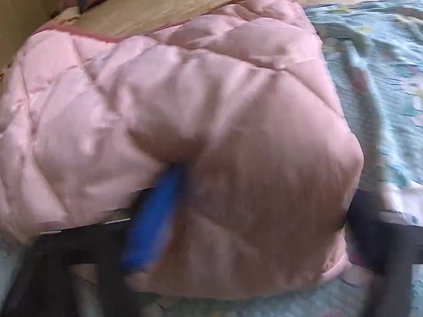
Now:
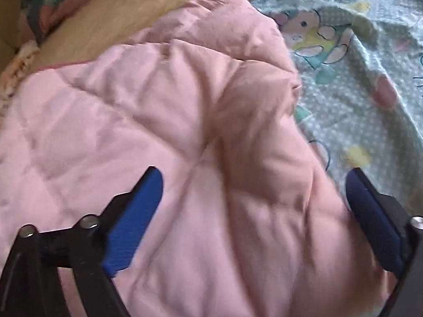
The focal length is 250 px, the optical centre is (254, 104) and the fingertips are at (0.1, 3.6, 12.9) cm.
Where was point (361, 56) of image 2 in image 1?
[351, 58]
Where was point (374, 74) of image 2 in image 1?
[358, 71]
